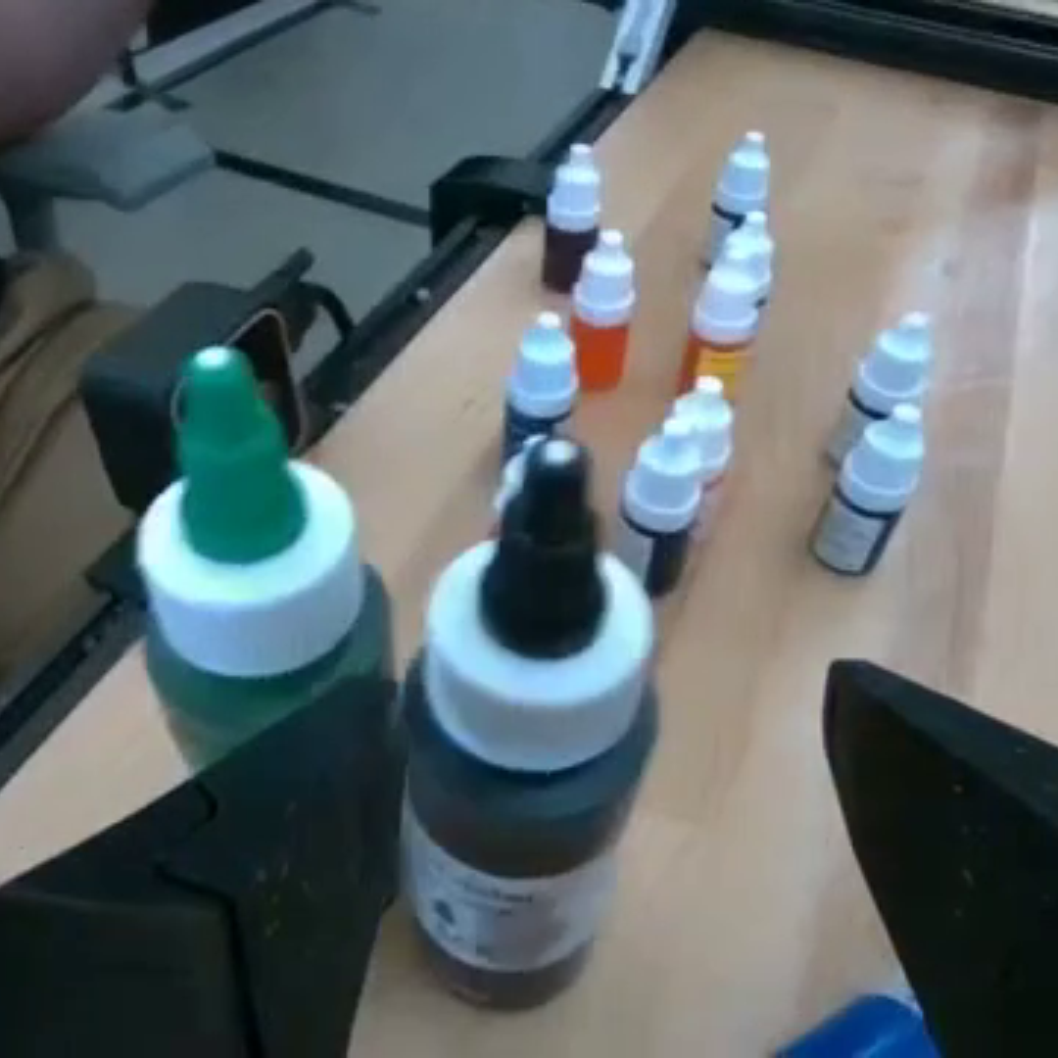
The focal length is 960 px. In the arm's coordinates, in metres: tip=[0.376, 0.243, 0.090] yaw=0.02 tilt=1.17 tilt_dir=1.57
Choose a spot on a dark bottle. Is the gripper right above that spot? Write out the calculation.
Dark bottle: at (524, 733)
Where the gripper would land: (614, 731)
Offset right in the image ≈ -0.011 m
Offset up in the image ≈ -0.003 m
Image right, in the arm's axes = (cos(yaw), sin(yaw)) = (cos(0.02), sin(0.02)) = (1.000, 0.020)
Image up, in the arm's axes = (-sin(yaw), cos(yaw)) = (-0.020, 1.000)
Move = offset right · image right + offset up · image up = -0.011 · (1.000, 0.020) + (-0.003) · (-0.020, 1.000) = (-0.011, -0.003) m
New position = tip + move = (0.376, 0.243) + (-0.011, -0.003) = (0.365, 0.240) m
Distance to move = √((-0.011)² + (-0.003)²) = 0.011 m
Lined up (within 0.02 m)? 0.011 < 0.02, so yes
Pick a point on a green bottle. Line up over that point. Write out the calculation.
Green bottle: at (245, 589)
Where the gripper would land: (614, 731)
Offset right in the image ≈ -0.045 m
Offset up in the image ≈ 0.012 m
Image right, in the arm's axes = (cos(yaw), sin(yaw)) = (cos(0.02), sin(0.02)) = (1.000, 0.020)
Image up, in the arm's axes = (-sin(yaw), cos(yaw)) = (-0.020, 1.000)
Move = offset right · image right + offset up · image up = -0.045 · (1.000, 0.020) + 0.012 · (-0.020, 1.000) = (-0.045, 0.011) m
New position = tip + move = (0.376, 0.243) + (-0.045, 0.011) = (0.331, 0.254) m
Distance to move = √((-0.045)² + 0.011²) = 0.046 m
Lined up before moving (within 0.02 m)? 0.046 ≥ 0.02, so no
